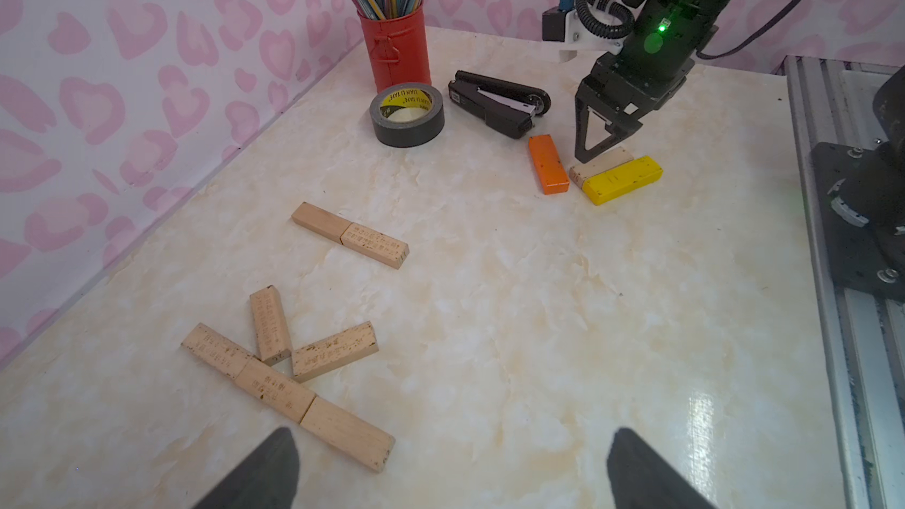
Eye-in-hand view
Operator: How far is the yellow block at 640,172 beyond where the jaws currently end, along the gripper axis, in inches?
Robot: Close to 13.6in.
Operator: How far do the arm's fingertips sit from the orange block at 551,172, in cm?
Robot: 37.8cm away.
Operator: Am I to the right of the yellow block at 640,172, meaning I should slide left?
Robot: No
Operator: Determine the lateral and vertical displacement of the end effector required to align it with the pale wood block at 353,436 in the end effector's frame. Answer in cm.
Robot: Go 7.8cm left and 17.2cm down.
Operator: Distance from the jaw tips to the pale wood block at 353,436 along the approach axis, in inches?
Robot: 5.0in.
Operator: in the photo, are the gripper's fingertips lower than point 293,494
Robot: No.
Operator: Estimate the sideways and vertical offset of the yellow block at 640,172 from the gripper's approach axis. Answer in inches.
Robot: Move the gripper 8.6in right and 1.4in down.
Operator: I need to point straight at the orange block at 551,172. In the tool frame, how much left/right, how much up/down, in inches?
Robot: The gripper should go 4.6in right and 1.5in down.
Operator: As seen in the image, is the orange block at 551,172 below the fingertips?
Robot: No.
